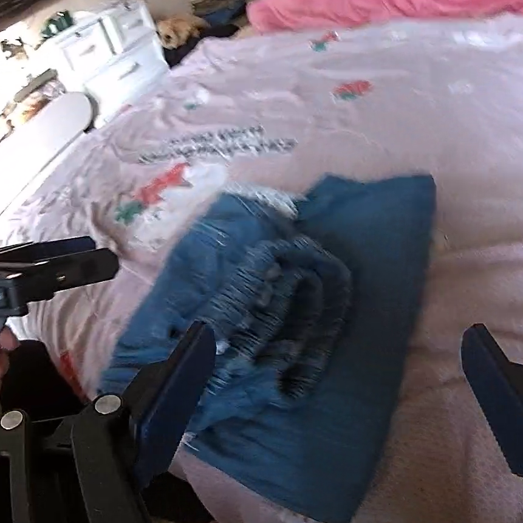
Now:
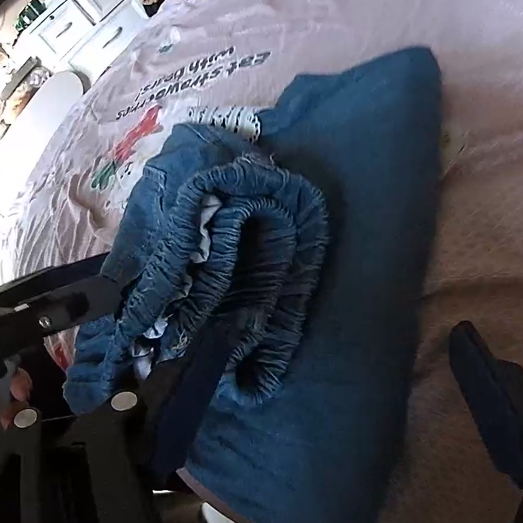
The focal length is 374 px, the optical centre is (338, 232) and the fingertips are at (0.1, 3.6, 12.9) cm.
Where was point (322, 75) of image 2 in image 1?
[347, 180]
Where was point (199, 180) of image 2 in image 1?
[274, 249]
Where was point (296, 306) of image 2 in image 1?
[326, 344]
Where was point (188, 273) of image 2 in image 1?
[250, 311]
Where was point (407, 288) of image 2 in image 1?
[399, 341]
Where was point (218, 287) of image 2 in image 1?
[274, 324]
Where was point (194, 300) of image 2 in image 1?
[253, 331]
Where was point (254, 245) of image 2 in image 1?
[300, 299]
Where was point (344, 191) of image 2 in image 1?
[362, 272]
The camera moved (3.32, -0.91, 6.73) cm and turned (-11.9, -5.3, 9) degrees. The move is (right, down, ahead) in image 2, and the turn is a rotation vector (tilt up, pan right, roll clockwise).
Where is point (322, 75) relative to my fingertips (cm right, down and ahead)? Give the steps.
Match in image 1: (347, 180)
Lens distortion: small
With the camera's turn undone = (347, 180) rotated by (11.9, 5.3, -9) degrees = (368, 93)
Disparity in x = 368 - 322 = 46 px
Pixels from centre = 368 - 338 = 30 px
Depth = (focal length * move right - pixels from centre * move ahead) / disparity = (374 * 3.32 - 30 * 6.73) / 46 = (1241.68 - 201.9) / 46 = 1039.78 / 46 = 22.6 cm
Right of the camera ~ -1.0 cm
Down from the camera ~ -10.1 cm
From the fingertips = (right, down, depth) - fingertips = (-1.0, -10.1, 22.6) - (0.1, 3.6, 12.9) = (-1.1, -13.7, 9.7) cm
Between the fingers? no
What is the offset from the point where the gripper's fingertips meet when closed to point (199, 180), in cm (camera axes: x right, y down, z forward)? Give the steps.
Match in image 1: (274, 249)
Lens distortion: small
With the camera's turn undone = (274, 249) rotated by (11.9, 5.3, -9) degrees = (306, 178)
Disparity in x = 306 - 199 = 107 px
Pixels from centre = 306 - 338 = -32 px
Depth = (focal length * move right - pixels from centre * move ahead) / disparity = (374 * 3.32 - (-32) * 6.73) / 107 = (1241.68 - (-215.36)) / 107 = 1457.04 / 107 = 13.6 cm
Right of the camera ~ -5.4 cm
Down from the camera ~ -2.0 cm
From the fingertips = (right, down, depth) - fingertips = (-5.4, -2.0, 13.6) - (0.1, 3.6, 12.9) = (-5.5, -5.6, 0.7) cm
Between the fingers? no
